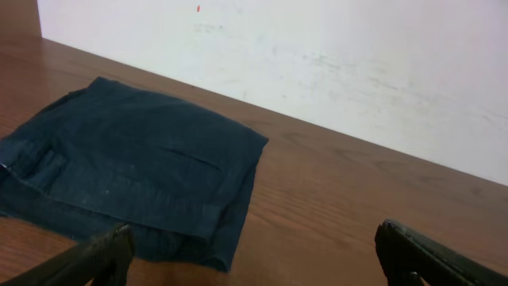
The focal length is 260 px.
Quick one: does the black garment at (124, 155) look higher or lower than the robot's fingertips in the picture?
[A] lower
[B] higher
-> [B]
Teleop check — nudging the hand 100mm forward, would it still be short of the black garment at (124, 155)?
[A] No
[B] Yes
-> [B]
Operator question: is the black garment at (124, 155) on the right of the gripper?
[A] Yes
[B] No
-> [B]
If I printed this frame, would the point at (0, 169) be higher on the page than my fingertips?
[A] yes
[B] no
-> [A]
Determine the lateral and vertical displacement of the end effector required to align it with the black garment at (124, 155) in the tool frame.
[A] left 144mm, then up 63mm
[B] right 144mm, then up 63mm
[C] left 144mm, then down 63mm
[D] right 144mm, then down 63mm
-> [C]
